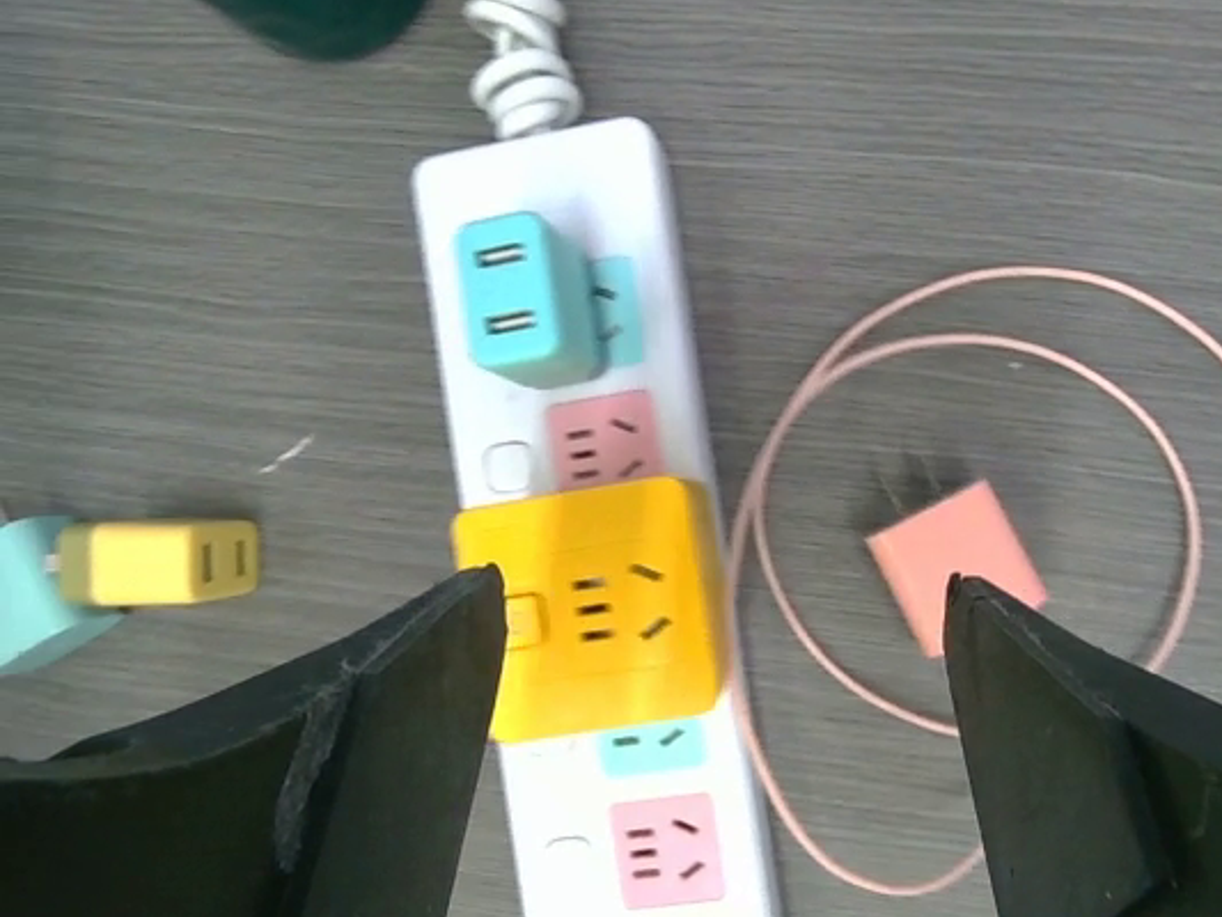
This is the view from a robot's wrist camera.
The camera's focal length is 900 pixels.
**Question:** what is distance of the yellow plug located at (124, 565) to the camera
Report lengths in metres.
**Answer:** Depth: 0.281 metres.

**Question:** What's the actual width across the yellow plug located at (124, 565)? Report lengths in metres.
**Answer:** Somewhere near 0.026 metres.

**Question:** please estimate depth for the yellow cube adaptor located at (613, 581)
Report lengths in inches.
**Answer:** I'd say 8.5 inches.

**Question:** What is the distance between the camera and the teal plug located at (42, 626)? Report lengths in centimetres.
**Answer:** Close to 29.8 centimetres.

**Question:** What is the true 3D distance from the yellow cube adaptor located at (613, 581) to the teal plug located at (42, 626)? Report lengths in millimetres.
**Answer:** That's roughly 220 millimetres.

